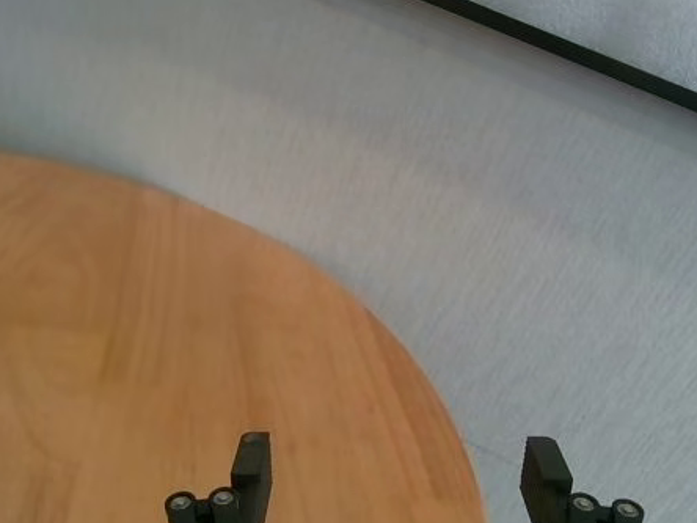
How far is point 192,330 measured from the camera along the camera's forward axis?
0.42m

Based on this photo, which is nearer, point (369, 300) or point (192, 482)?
point (192, 482)

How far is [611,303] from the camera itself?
0.52m

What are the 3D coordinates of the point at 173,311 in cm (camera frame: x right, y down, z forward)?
(-12.2, 3.5, 43.3)

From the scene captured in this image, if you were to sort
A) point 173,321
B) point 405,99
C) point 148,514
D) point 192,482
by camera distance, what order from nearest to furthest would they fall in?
point 148,514
point 192,482
point 173,321
point 405,99

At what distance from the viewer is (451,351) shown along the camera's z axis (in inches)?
22.69

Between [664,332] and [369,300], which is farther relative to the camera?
[369,300]

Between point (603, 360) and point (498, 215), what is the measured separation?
0.526 ft

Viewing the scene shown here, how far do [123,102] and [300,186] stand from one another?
7.33 inches

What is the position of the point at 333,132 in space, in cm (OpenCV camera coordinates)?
(-1.3, -11.0, 53.5)

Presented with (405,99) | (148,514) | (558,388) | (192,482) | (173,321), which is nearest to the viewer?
(148,514)

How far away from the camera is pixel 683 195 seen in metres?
0.47

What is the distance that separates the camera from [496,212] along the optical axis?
0.52 metres

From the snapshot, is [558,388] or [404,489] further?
[558,388]

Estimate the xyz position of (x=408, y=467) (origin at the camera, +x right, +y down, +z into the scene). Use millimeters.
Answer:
(37, 126, 374)

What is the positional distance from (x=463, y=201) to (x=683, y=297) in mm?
195

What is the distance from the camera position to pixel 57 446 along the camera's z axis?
0.30m

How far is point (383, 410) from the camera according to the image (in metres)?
0.41

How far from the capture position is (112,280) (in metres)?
0.44

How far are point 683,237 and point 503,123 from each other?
168 mm

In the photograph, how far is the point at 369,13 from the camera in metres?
0.49

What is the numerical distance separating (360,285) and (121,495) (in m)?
0.32

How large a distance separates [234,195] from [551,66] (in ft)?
0.97
